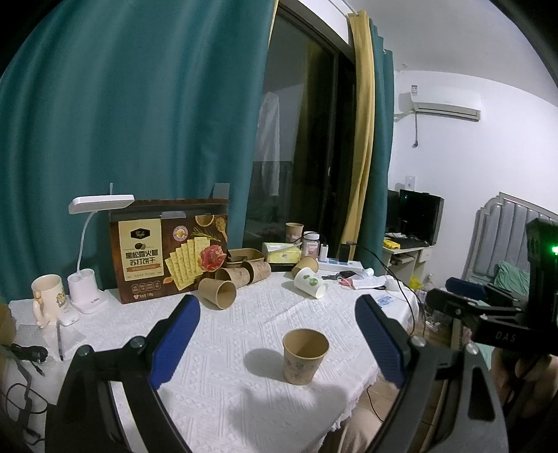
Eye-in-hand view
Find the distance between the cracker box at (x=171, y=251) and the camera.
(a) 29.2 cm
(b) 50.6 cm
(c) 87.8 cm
(b) 50.6 cm
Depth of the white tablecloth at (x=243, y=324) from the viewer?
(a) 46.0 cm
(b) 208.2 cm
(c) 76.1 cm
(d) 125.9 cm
(a) 46.0 cm
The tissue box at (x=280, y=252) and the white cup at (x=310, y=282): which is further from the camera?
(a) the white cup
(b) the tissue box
(b) the tissue box
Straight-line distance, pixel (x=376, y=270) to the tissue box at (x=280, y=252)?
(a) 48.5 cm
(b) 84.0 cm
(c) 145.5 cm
(b) 84.0 cm
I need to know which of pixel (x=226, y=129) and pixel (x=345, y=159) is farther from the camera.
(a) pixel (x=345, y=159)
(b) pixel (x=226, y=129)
(a) pixel (x=345, y=159)
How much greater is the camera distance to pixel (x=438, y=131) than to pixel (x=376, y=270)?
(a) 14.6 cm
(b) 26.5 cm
(b) 26.5 cm
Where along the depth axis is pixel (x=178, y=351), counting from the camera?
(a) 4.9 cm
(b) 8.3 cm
(b) 8.3 cm
